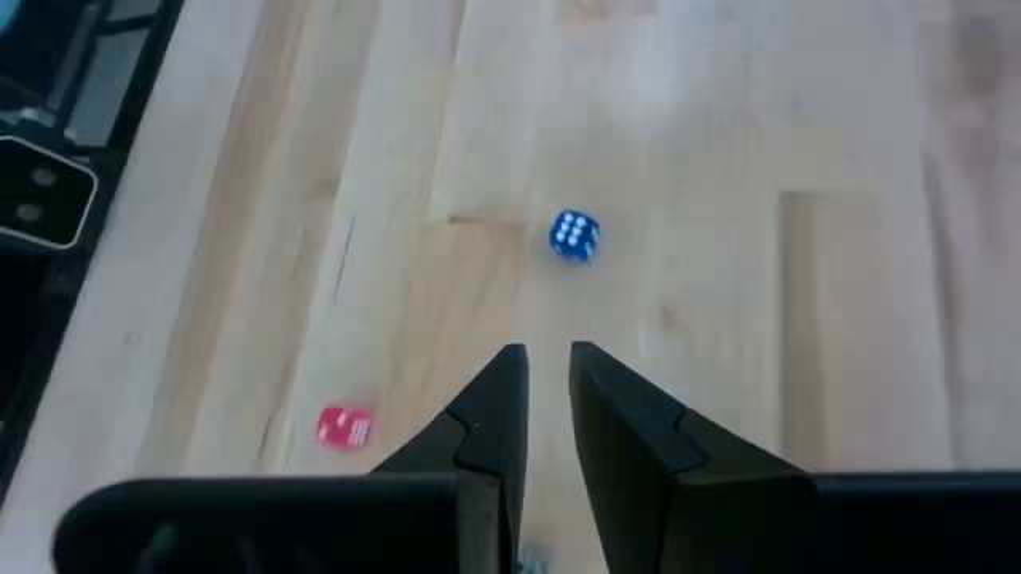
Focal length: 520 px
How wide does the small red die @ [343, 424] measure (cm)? roughly 1.9 cm
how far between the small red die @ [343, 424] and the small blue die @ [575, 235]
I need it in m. roughly 0.107 m
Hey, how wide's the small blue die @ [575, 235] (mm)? roughly 18 mm
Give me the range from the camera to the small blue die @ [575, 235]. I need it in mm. roughly 180 mm
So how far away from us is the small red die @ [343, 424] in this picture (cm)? roughly 18.7 cm
